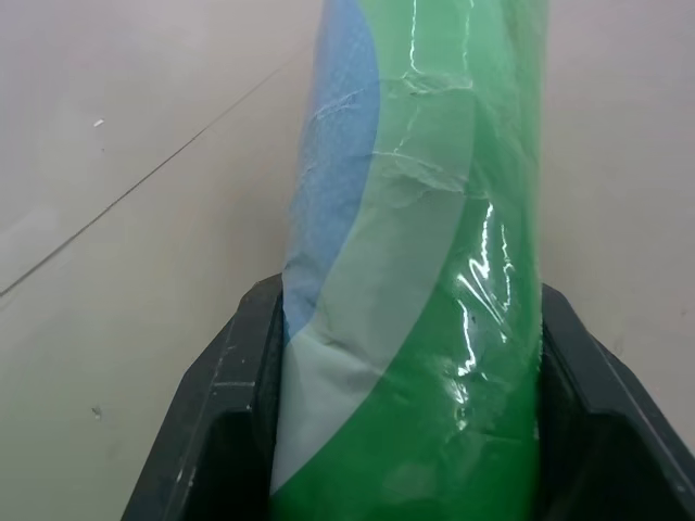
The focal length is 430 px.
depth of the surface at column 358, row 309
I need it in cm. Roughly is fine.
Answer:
6 cm
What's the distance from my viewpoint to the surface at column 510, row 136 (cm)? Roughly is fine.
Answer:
7 cm
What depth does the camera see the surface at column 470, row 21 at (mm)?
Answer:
67 mm
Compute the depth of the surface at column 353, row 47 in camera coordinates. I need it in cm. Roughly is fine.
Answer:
7 cm
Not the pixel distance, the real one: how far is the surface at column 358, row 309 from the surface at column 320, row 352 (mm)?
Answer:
9 mm
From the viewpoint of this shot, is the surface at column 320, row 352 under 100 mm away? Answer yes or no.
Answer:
yes
